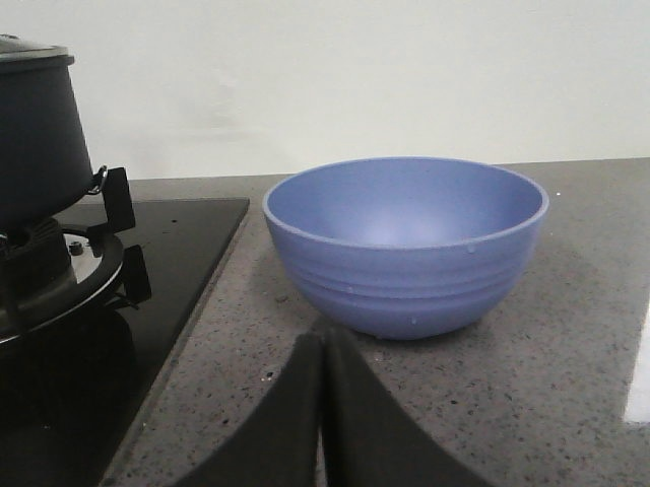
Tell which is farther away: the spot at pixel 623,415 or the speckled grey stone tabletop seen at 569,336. the speckled grey stone tabletop seen at 569,336
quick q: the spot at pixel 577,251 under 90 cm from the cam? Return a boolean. true
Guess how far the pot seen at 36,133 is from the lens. ~27.0 cm
